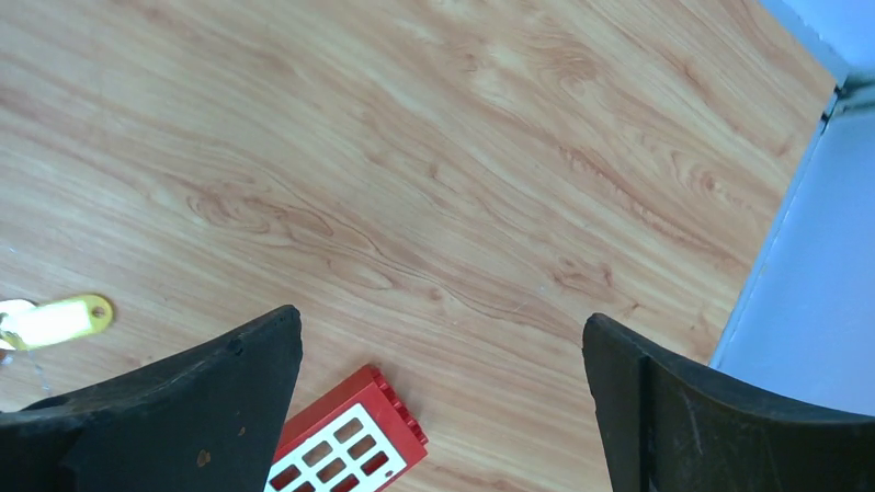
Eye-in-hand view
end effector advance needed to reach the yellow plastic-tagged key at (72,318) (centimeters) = 6
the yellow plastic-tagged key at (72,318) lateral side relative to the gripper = left
